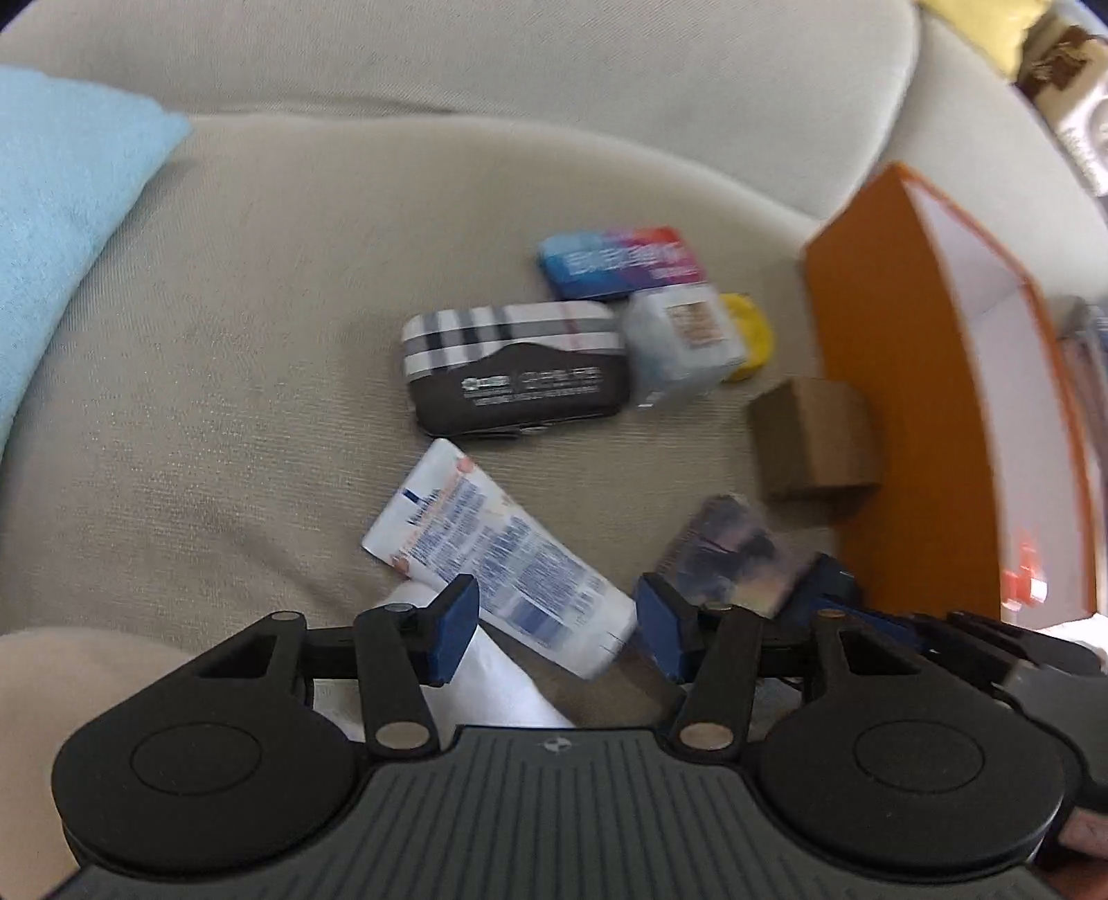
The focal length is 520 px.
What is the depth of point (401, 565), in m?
0.198
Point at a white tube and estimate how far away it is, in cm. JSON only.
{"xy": [499, 561], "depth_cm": 20.7}
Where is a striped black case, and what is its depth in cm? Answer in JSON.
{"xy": [516, 367], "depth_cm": 21.7}
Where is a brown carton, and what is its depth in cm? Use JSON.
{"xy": [814, 440], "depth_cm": 23.1}
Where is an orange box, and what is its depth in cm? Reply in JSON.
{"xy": [922, 388], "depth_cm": 22.0}
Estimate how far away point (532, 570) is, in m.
0.209
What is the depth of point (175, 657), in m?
0.156
